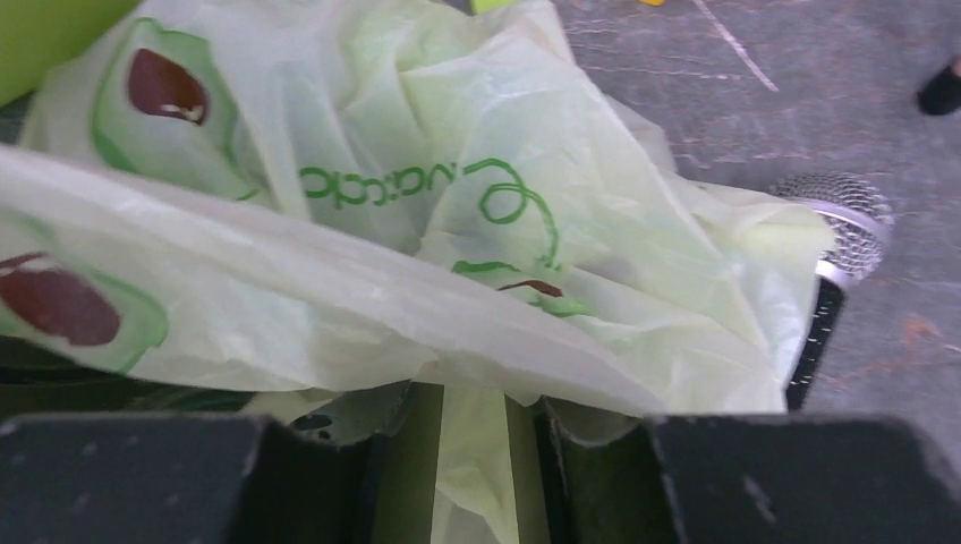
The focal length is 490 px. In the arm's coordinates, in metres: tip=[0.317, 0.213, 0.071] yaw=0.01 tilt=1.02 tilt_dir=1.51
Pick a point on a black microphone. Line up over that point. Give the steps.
Black microphone: at (856, 263)
Spot straight below the gripper: (474, 330)
Gap right in the image ≈ 0.149 m
Gap up in the image ≈ 0.026 m
Image right, in the arm's axes = (cos(yaw), sin(yaw)) = (cos(0.01), sin(0.01)) = (1.000, 0.010)
Image up, in the arm's axes = (-sin(yaw), cos(yaw)) = (-0.010, 1.000)
Move = gap right · image right + gap up · image up = 0.149 · (1.000, 0.010) + 0.026 · (-0.010, 1.000) = (0.149, 0.027) m
New position = tip + move = (0.317, 0.213) + (0.149, 0.027) = (0.466, 0.240) m
Length of the move = √(0.149² + 0.027²) = 0.151 m
Lined up before moving (within 0.02 m)? 0.151 ≥ 0.02, so no
